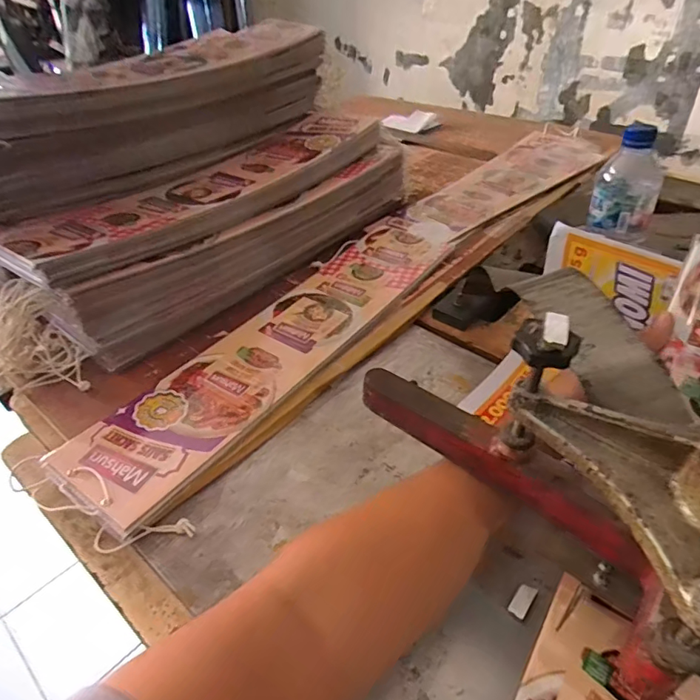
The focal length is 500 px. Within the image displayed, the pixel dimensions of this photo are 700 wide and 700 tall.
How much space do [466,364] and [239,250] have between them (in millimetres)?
319

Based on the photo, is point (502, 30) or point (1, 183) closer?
point (1, 183)

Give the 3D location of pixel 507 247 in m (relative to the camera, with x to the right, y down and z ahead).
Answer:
(0.230, -0.149, 0.734)

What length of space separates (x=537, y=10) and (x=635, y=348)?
154.8cm

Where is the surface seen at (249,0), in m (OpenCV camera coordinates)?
(-0.404, -1.407, 2.031)

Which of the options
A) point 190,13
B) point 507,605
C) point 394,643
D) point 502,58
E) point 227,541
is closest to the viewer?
point 394,643

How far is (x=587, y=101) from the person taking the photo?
1505 mm

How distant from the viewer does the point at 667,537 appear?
0.246m

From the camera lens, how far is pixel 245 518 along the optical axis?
44.4 centimetres

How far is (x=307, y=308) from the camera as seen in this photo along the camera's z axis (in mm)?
655

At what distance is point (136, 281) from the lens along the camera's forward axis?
0.560 meters

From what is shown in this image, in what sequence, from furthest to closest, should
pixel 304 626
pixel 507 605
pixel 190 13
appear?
pixel 190 13
pixel 507 605
pixel 304 626

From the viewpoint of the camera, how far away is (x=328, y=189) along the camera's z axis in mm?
740

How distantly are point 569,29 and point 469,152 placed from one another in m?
0.695

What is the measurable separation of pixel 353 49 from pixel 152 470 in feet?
6.723

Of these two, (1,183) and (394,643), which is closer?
(394,643)

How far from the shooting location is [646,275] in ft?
1.632

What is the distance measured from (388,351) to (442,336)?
8.4cm

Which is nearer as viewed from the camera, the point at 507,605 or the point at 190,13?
the point at 507,605

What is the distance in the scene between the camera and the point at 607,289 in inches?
20.68

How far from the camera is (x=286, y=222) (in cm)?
69.4

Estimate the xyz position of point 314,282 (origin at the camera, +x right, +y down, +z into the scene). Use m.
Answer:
(-0.050, -0.094, 0.697)

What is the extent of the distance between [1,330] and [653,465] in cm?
60.8
